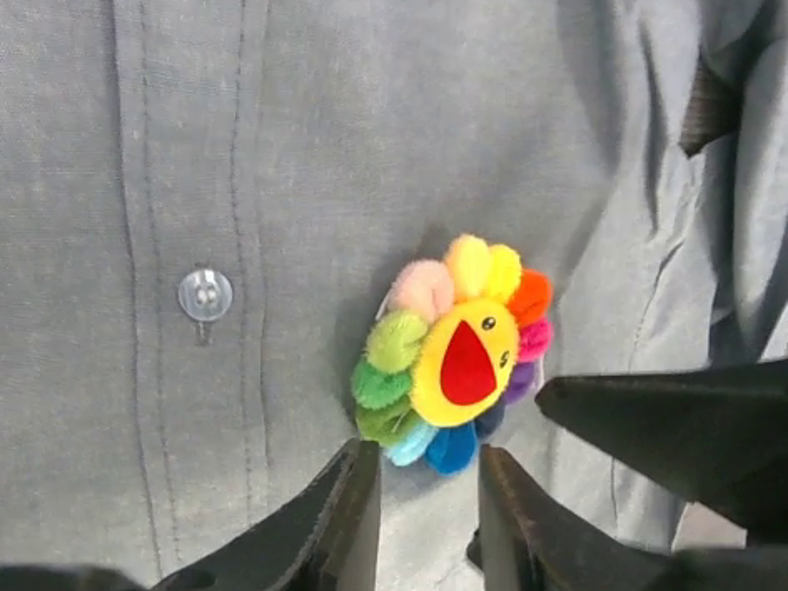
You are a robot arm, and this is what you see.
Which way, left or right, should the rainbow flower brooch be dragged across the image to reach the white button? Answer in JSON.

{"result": "left"}

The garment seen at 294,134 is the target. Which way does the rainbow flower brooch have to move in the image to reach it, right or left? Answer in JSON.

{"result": "left"}

